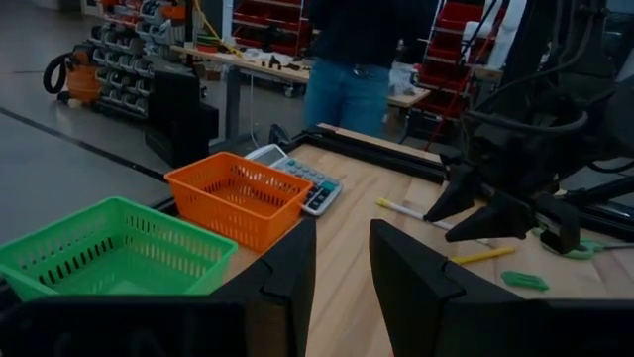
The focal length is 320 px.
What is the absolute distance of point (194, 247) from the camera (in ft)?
0.987

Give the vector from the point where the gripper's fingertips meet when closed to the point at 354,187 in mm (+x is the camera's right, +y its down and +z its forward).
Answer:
(51, -8, 452)

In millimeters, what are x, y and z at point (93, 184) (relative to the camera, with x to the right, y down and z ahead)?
(-1360, 22, 1916)

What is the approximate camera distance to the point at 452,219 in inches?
19.92

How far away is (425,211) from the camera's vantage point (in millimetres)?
522

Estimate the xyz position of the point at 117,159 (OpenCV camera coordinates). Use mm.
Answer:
(-1432, -157, 2260)

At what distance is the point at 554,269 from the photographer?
430 mm

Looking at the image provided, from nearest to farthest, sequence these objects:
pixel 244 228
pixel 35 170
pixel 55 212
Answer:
pixel 244 228 < pixel 55 212 < pixel 35 170

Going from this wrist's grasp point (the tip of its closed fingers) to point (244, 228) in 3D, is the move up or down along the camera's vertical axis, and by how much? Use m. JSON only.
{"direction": "down", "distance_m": 0.033}

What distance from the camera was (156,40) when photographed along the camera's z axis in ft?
8.144

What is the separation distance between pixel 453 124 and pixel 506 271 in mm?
3059

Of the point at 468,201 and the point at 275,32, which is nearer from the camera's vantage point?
the point at 468,201

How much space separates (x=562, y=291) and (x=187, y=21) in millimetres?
2914

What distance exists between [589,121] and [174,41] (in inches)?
110.02

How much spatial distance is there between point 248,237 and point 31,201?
1.973 m

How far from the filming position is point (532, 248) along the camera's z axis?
471mm

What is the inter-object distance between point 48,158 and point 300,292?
2.751m

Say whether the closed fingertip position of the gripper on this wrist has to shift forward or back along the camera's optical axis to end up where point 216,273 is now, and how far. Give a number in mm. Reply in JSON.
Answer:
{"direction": "forward", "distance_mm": 154}

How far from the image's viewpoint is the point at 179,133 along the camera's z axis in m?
2.191

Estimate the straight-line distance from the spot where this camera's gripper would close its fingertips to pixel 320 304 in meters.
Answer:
0.230

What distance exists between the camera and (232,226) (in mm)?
364

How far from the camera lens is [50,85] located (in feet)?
10.614

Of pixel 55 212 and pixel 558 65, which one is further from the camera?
pixel 55 212

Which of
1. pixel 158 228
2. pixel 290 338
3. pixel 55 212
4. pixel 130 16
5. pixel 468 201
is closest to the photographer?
pixel 290 338

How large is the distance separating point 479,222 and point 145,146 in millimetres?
2699

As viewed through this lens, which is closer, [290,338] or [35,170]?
[290,338]

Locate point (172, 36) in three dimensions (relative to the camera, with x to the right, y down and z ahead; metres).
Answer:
(-1.141, -1.132, 2.482)
